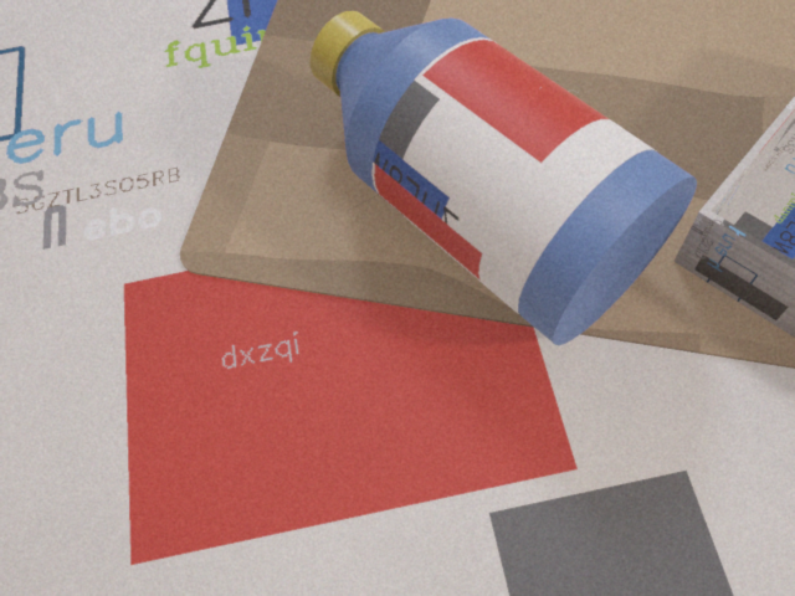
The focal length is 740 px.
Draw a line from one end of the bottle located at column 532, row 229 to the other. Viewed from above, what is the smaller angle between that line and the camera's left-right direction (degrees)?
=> 47°
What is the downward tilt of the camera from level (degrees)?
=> 63°
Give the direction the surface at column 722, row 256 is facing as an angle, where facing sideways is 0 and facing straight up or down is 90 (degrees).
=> 0°
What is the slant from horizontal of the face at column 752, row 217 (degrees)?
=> 0°
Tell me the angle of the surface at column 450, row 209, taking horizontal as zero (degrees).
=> 64°
